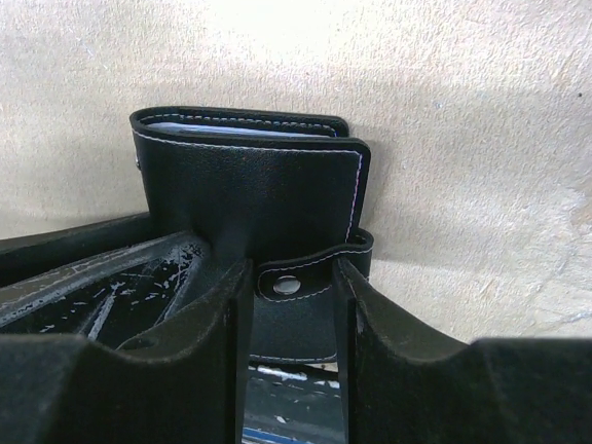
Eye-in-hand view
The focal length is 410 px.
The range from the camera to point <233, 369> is 4.0 inches.
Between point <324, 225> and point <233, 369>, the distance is 2.2 inches.
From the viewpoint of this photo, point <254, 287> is 5.8 inches away.
